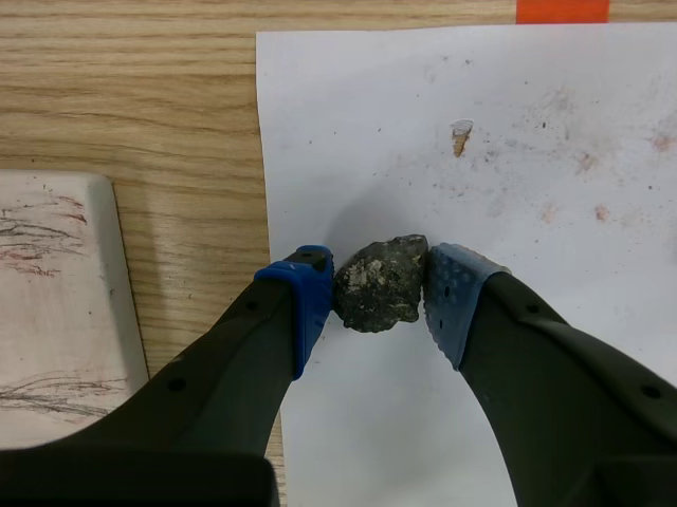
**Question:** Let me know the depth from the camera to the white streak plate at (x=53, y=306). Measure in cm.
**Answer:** 11.7 centimeters.

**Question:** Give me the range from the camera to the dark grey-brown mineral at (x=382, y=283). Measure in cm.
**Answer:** 12.4 centimeters.

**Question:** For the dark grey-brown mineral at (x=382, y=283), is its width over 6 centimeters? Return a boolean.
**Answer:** False

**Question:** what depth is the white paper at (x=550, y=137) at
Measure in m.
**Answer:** 0.103 meters.

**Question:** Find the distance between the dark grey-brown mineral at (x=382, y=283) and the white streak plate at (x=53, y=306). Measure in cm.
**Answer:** 9.5 centimeters.

